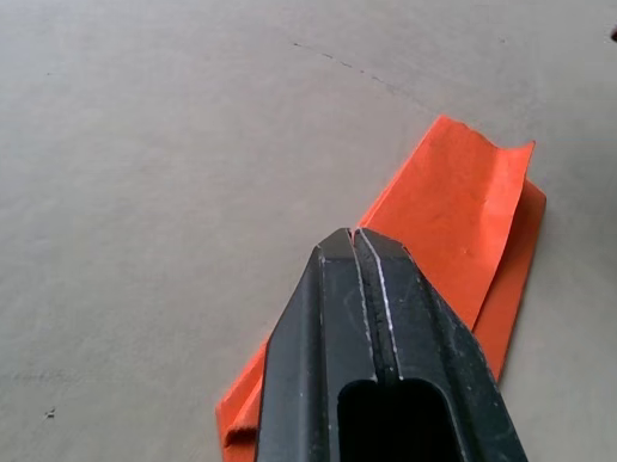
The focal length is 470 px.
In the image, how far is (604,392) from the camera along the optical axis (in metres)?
0.109

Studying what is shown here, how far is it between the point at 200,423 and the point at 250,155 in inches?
2.53

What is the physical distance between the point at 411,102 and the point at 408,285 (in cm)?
9.6

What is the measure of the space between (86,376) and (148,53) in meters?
0.090

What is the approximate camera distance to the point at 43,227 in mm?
97

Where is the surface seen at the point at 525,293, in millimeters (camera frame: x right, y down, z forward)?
(56, 16, 120)

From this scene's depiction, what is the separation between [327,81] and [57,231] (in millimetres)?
87

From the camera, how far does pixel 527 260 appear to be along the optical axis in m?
0.123

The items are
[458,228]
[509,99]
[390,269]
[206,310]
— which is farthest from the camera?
[509,99]

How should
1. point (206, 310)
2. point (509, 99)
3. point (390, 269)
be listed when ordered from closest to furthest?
point (390, 269), point (206, 310), point (509, 99)

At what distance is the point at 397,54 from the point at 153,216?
0.106m

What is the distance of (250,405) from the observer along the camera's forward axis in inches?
3.43

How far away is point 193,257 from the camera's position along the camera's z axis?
10.1 cm

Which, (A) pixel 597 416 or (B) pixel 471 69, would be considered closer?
(A) pixel 597 416

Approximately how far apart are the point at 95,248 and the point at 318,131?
0.066m

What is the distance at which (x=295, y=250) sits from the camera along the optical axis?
0.109 m

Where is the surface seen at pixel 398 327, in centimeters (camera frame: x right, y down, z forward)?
(1.2, 1.3, 6.5)

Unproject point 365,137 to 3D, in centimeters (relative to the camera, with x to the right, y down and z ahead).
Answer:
(1.6, -2.7, 13.6)

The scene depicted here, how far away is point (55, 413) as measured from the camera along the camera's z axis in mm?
81

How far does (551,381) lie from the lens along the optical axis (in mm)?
107

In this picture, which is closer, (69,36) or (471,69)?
(69,36)

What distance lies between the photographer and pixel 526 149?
14.3 centimetres

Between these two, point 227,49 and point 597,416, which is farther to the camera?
point 227,49
